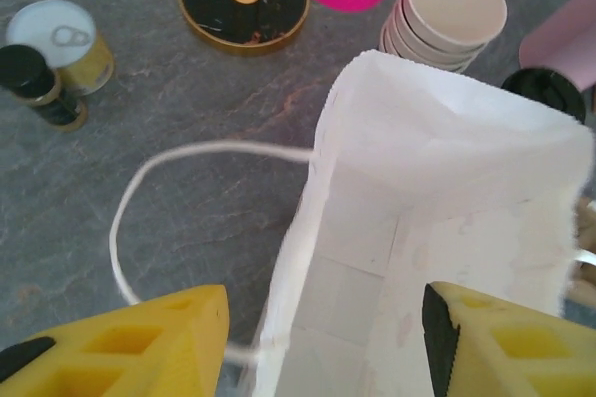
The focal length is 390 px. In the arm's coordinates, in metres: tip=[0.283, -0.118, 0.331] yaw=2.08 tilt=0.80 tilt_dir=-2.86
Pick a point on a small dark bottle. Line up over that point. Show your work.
Small dark bottle: pixel (34, 84)
Spot straight below the gripper: (253, 292)
Gap right in the picture ≈ -0.190 m
Gap up in the picture ≈ 0.163 m
Picture right, in the arm's axes = (cos(yaw), sin(yaw)) = (cos(2.08), sin(2.08)) = (-0.487, 0.873)
Picture up, in the arm's axes = (-sin(yaw), cos(yaw)) = (-0.873, -0.487)
Move = gap right × picture right + gap up × picture up = -0.190 × (-0.487, 0.873) + 0.163 × (-0.873, -0.487) = (-0.050, -0.245) m
Goal = tip + move = (0.283, -0.118) + (-0.050, -0.245) = (0.233, -0.363) m
Distance to move = √((-0.050)² + (-0.245)²) = 0.250 m
Lined up already (within 0.02 m)? 0.250 ≥ 0.02, so no
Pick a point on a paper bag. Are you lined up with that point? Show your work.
Paper bag: pixel (447, 177)
Spot straight below the gripper: (253, 292)
Gap right in the picture ≈ 0.121 m
Gap up in the picture ≈ 0.075 m
Picture right, in the arm's axes = (cos(yaw), sin(yaw)) = (cos(2.08), sin(2.08)) = (-0.487, 0.873)
Picture up, in the arm's axes = (-sin(yaw), cos(yaw)) = (-0.873, -0.487)
Move = gap right × picture right + gap up × picture up = 0.121 × (-0.487, 0.873) + 0.075 × (-0.873, -0.487) = (-0.124, 0.069) m
Goal = tip + move = (0.283, -0.118) + (-0.124, 0.069) = (0.159, -0.049) m
Distance to move = √((-0.124)² + 0.069²) = 0.142 m
Lined up (within 0.02 m)? 0.142 ≥ 0.02, so no
